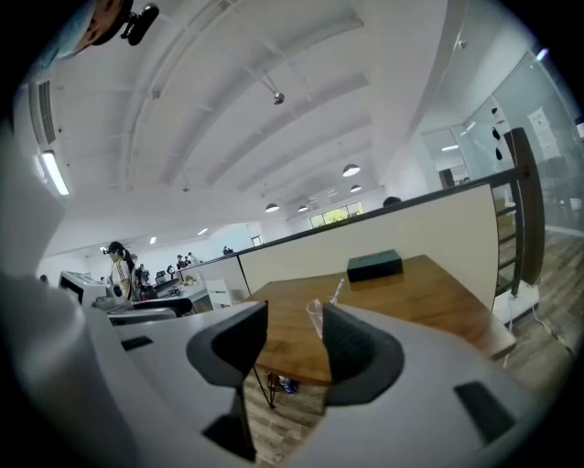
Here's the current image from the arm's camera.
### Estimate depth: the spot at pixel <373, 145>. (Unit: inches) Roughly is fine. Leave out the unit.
151

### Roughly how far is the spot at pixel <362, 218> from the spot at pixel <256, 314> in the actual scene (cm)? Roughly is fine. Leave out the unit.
73

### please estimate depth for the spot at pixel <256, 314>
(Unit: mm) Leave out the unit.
82

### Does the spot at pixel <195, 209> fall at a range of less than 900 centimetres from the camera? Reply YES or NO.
YES

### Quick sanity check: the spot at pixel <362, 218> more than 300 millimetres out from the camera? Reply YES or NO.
YES

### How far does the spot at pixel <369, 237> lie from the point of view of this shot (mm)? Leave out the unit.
666

